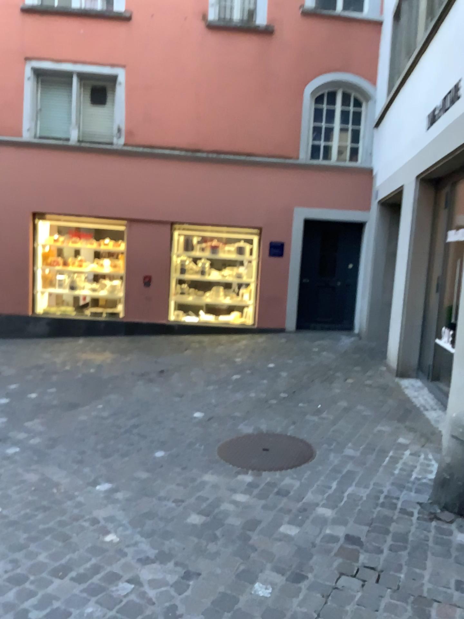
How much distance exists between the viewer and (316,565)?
2373mm

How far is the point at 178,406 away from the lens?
498 centimetres

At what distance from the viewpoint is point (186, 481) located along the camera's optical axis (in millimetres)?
3299

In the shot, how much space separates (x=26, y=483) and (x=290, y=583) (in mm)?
1857

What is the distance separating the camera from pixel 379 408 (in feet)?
16.2

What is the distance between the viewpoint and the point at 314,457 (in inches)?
146

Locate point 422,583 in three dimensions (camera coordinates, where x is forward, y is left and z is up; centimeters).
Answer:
(225, -84, -122)

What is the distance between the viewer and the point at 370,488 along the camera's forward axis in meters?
3.19

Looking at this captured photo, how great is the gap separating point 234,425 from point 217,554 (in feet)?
6.46

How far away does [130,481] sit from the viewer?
3.30 meters

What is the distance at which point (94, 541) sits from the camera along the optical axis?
100 inches

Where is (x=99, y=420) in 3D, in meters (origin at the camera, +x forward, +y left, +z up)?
(4.52, 1.16, -1.03)

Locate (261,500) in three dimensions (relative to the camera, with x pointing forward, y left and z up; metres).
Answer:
(3.03, -0.18, -1.16)

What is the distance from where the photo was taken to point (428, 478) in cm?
335
